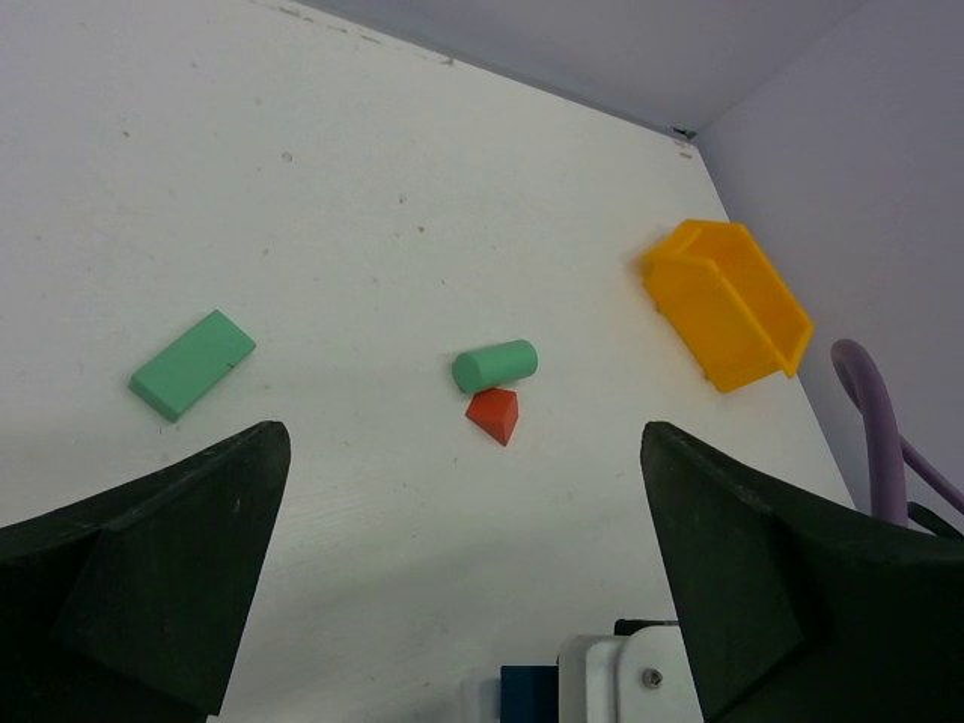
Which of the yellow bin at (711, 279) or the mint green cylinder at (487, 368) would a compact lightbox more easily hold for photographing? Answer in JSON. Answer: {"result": "the mint green cylinder"}
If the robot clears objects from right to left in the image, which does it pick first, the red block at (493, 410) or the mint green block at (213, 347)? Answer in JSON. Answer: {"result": "the red block"}
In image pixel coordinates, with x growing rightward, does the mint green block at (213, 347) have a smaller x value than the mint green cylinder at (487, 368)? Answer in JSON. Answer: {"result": "yes"}
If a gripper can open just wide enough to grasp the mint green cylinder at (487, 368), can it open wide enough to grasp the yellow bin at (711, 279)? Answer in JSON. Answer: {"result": "no"}
